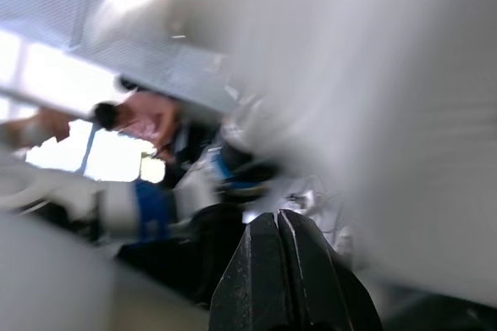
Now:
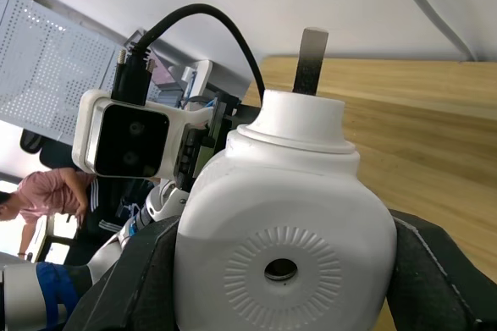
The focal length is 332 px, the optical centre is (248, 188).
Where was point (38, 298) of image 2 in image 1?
[134, 208]
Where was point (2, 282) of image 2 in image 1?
[103, 190]
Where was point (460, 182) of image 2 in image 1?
out of view
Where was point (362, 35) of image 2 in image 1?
out of view
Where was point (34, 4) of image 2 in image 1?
out of view
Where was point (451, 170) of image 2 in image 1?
out of view
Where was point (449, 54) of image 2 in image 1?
out of view
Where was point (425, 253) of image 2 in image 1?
on the gripper
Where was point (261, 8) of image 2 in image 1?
out of view
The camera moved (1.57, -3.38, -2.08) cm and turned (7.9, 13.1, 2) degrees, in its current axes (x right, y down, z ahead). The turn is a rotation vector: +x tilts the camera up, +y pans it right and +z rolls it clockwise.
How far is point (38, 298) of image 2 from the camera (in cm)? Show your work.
Match in image 1: (134, 208)
Lens distortion: small
With the camera's turn undone = (134, 208) rotated by (-7.9, -13.1, -2) degrees = (38, 266)
Parallax in y = 266 - 298 = -32 px
Pixels from centre = 266 - 188 = 78 px
Depth = (focal length * move down - pixels from centre * move ahead) / parallax = (332 * (-3.38) - 78 * (-2.08)) / (-32) = (-1122.16 - (-162.24)) / (-32) = -959.92 / (-32) = 30.0 cm
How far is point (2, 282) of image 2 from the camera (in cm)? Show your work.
Match in image 1: (103, 190)
Lens distortion: small
With the camera's turn undone = (103, 190) rotated by (-7.9, -13.1, -2) degrees = (-1, 247)
Parallax in y = 247 - 282 = -35 px
Pixels from centre = 247 - 188 = 59 px
Depth = (focal length * move down - pixels from centre * move ahead) / parallax = (332 * (-3.38) - 59 * (-2.08)) / (-35) = (-1122.16 - (-122.72)) / (-35) = -999.44 / (-35) = 28.6 cm
